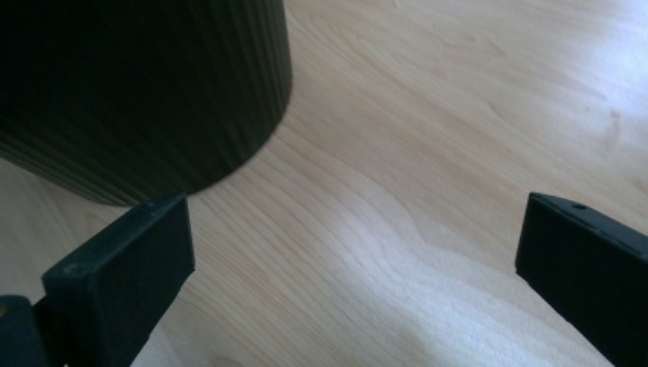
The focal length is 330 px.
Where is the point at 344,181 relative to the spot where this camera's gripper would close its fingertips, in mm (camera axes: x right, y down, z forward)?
(4, -8, 97)

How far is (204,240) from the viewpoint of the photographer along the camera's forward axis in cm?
19.9

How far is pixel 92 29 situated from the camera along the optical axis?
0.11 meters

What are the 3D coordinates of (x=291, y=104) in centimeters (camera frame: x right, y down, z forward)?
(-2.4, -5.7, 24.4)

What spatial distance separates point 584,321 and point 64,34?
0.17 metres

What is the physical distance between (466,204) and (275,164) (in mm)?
121

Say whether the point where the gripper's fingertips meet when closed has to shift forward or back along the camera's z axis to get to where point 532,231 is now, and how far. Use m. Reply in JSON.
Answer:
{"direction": "back", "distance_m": 0.033}

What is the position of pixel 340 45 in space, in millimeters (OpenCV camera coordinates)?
(13, -111, 268)

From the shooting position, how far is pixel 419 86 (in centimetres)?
24.1

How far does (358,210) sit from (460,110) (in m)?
0.10

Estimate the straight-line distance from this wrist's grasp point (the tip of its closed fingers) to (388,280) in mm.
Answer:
86

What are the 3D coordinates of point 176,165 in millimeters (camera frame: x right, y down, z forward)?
(-82, -10, 186)

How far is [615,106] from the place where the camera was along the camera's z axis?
0.22 metres

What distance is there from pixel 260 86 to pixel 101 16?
0.292 ft

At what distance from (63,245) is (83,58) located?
14.2 centimetres

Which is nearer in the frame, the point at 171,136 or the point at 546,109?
the point at 171,136

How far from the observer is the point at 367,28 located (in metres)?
0.28

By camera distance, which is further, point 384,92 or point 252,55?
point 384,92

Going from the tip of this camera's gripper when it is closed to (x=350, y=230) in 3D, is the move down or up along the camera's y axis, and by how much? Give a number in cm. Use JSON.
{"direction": "down", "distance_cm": 2.1}

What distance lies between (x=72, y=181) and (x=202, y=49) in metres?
0.11

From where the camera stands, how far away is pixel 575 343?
0.16 metres

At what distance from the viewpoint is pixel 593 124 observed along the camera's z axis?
0.21m

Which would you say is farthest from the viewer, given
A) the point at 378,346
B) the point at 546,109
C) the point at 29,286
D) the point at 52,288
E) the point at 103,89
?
the point at 546,109

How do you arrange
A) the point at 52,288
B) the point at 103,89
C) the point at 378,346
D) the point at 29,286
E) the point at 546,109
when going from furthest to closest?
the point at 546,109
the point at 29,286
the point at 378,346
the point at 103,89
the point at 52,288

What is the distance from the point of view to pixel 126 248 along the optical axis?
2.38 inches

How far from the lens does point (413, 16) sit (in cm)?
27.7

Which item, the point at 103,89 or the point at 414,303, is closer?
the point at 103,89
